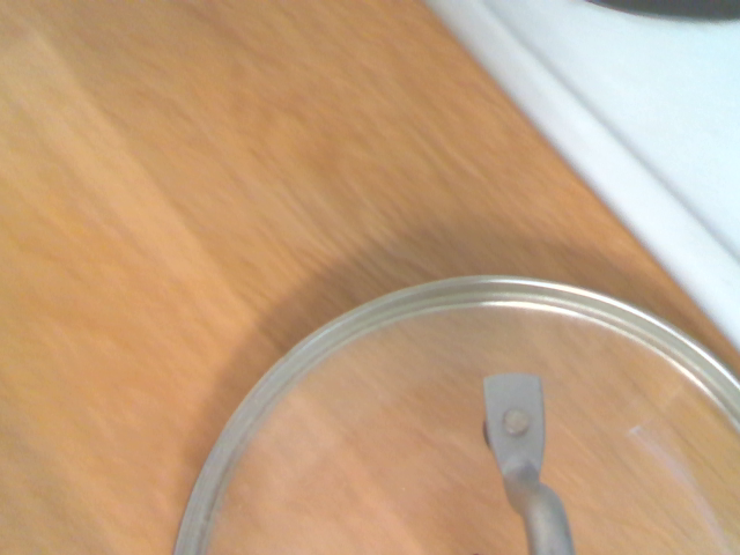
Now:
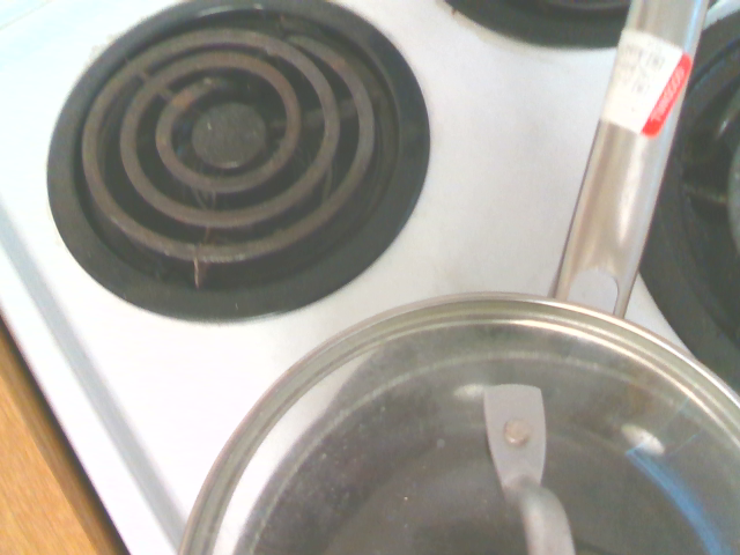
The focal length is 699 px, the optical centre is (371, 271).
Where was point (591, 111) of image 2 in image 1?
out of view
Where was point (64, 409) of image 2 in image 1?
[569, 137]
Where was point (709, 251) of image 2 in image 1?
out of view
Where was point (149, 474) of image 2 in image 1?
[701, 217]
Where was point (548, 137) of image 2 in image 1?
out of view
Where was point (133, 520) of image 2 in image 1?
[707, 270]
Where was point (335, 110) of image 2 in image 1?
out of view
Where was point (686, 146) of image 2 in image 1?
out of view
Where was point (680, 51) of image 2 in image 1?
out of view
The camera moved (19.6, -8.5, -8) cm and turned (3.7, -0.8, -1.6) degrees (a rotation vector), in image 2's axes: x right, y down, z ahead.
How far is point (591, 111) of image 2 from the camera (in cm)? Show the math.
Match in image 1: out of view, so can't triangulate
Depth ≈ 34.8 cm
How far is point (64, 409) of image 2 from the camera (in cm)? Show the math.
Match in image 1: (569, 137)
Lens distortion: small
Corrected for the turn = (569, 137) rotated by (-3.7, 0.8, 1.6) degrees = (581, 188)
Disparity in x = 581 - 64 = 517 px
Pixels from centre = 581 - 371 = 210 px
Depth = (focal length * move right - pixels from centre * move ahead) / disparity = (699 * 19.6 - 210 * (-8)) / 517 = (13700.4 - (-1680)) / 517 = 15380.4 / 517 = 29.7 cm
